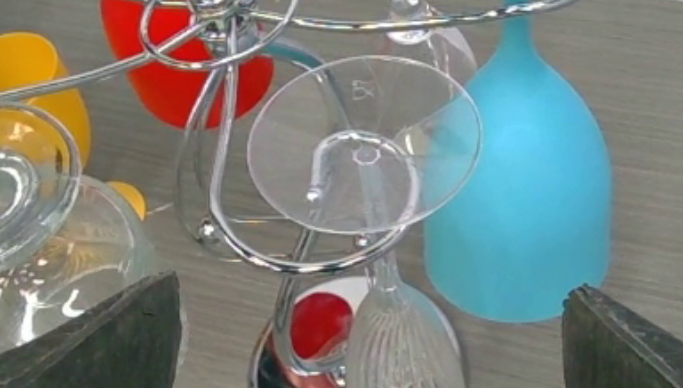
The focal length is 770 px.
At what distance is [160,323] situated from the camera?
0.139 m

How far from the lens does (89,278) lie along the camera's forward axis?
22.9cm

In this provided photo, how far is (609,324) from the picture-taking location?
117mm

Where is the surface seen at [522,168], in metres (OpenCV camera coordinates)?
(0.067, -0.010, 0.283)

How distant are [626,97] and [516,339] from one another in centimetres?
24.0

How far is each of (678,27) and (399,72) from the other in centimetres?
54.7

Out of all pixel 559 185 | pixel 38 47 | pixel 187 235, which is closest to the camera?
pixel 559 185

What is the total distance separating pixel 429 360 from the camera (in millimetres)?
288

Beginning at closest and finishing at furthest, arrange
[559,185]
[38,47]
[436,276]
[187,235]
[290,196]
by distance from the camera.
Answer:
[290,196], [559,185], [436,276], [38,47], [187,235]

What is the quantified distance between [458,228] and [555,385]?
0.782ft

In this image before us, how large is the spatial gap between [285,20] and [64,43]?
59.6 centimetres

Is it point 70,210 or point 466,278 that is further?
point 466,278

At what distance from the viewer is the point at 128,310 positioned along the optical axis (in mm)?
125

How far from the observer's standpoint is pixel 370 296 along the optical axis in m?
0.264

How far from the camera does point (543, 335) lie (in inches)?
20.40

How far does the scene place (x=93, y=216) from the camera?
22.7 centimetres

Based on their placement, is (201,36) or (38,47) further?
(38,47)

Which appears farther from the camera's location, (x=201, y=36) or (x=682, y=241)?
(x=682, y=241)

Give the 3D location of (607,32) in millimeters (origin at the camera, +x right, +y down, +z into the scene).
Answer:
(237, -143, 675)

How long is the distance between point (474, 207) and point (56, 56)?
33.8 centimetres

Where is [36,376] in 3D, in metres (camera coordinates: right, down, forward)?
(-0.037, 0.022, 0.095)

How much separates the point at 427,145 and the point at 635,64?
514mm

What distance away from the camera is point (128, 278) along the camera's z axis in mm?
241
